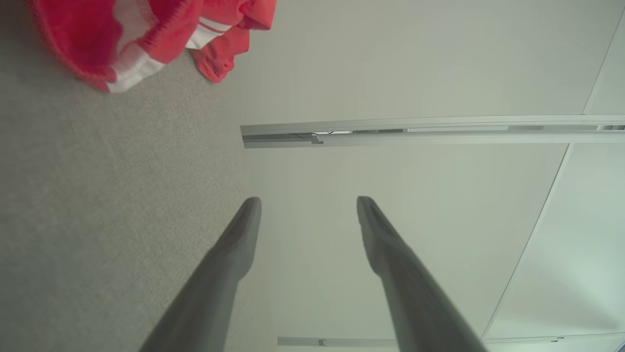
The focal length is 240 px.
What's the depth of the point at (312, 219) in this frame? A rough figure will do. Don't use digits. eighty-one centimetres
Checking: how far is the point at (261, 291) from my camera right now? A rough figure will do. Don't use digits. fifty centimetres
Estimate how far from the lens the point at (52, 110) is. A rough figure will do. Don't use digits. eleven centimetres
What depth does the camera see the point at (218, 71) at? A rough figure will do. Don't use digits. twenty-six centimetres
